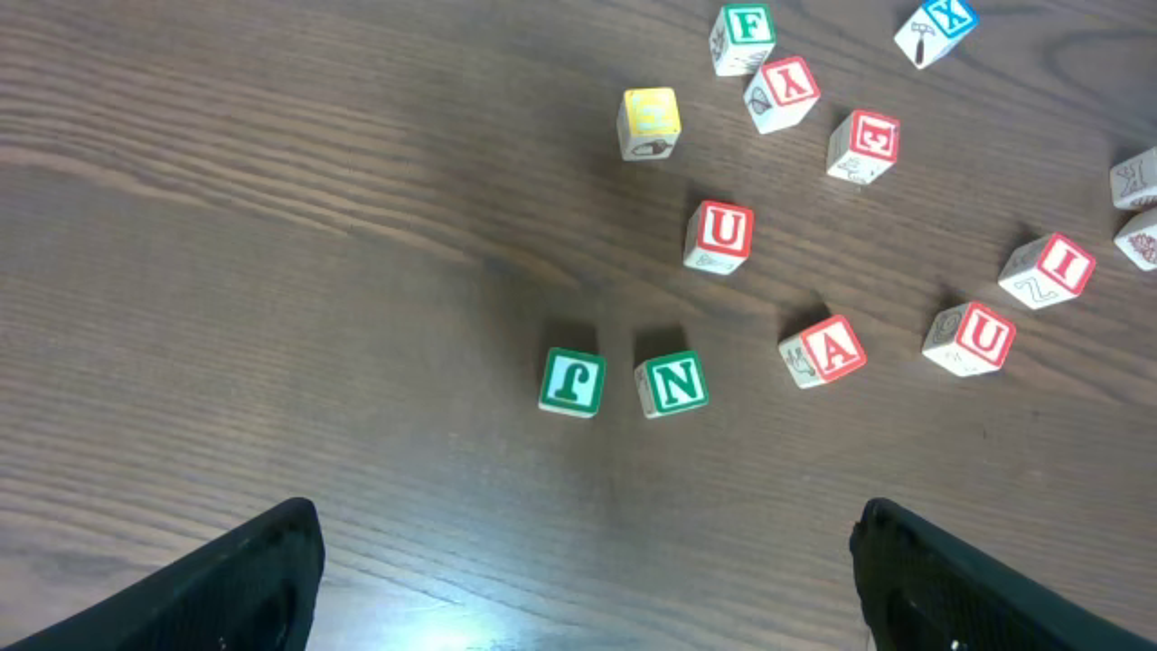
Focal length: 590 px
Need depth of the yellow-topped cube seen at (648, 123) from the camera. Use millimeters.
341 millimeters.

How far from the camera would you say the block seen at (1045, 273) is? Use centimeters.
34.3 centimeters.

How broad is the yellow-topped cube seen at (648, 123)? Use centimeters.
3.6 centimeters.

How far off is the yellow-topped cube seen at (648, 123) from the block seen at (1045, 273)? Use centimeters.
25.1 centimeters.

